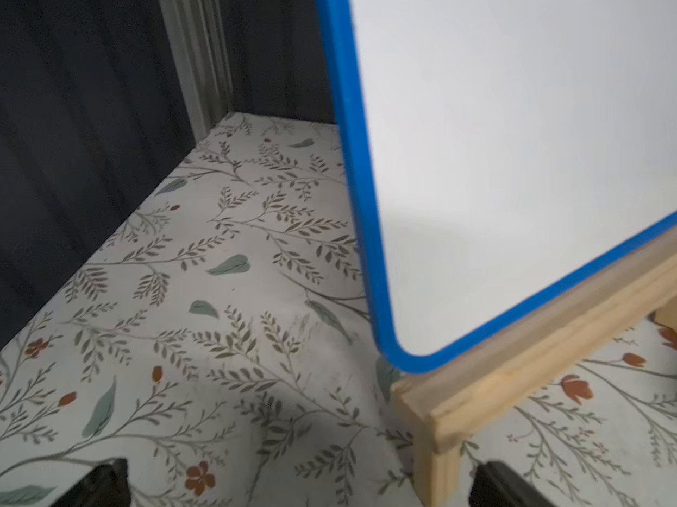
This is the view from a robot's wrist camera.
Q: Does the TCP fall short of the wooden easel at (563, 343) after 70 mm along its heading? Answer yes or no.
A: No
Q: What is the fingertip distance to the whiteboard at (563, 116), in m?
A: 0.12
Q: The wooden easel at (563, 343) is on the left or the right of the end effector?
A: right
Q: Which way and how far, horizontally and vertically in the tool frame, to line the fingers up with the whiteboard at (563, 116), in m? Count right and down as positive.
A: 0.08, -0.08
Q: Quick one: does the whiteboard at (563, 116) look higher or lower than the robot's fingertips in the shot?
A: Higher
